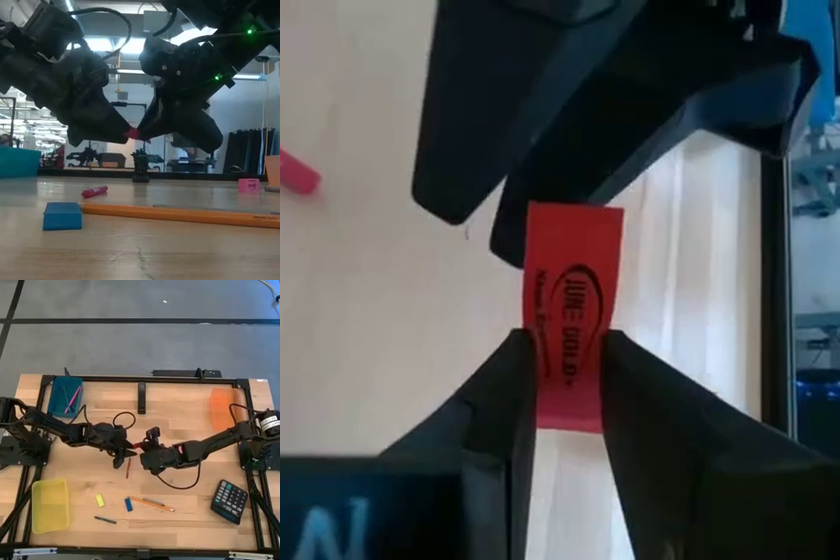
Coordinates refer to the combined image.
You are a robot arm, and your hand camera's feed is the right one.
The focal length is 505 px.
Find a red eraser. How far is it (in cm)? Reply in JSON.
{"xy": [571, 304], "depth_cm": 11.1}
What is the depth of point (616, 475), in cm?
8.6
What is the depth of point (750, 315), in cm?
40.4
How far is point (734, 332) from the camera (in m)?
0.379
